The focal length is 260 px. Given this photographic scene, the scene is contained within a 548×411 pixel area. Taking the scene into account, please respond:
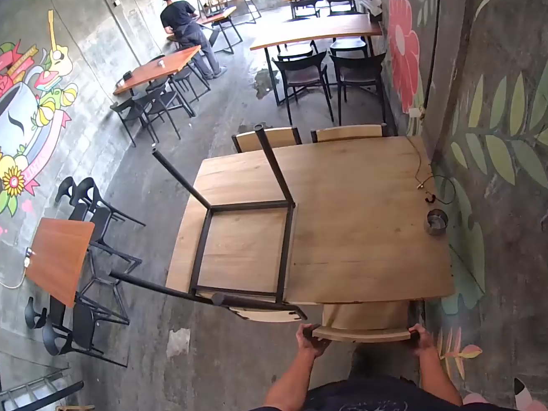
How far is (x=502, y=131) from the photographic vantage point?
1.428 ft

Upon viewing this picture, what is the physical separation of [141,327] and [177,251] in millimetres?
1294

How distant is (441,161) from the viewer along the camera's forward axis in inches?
36.25

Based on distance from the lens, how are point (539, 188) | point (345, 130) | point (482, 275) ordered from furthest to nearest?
point (345, 130), point (482, 275), point (539, 188)

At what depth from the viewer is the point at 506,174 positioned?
0.440m

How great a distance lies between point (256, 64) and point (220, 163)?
305.4cm

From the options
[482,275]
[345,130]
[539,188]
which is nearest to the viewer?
[539,188]

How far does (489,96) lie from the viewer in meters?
0.470

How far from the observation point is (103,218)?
2014mm

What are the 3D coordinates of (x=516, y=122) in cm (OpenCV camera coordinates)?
(55.5, -20.6, 36.7)

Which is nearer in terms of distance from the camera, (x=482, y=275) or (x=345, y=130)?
(x=482, y=275)

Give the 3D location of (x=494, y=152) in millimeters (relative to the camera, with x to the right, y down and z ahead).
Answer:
(595, -154, 492)

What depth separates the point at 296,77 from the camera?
207.4cm

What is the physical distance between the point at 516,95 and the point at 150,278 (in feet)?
7.933

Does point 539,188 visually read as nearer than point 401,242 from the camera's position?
Yes

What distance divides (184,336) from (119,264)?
3.287 ft

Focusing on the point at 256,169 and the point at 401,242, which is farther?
the point at 256,169

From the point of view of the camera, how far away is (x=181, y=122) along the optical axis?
120.66 inches

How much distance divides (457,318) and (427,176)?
0.589 meters

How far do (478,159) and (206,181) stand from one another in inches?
45.26

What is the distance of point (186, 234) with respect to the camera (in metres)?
1.072

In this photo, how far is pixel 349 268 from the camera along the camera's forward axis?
77.3 centimetres

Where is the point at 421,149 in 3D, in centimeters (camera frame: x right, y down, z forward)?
(61.6, -24.6, 93.6)
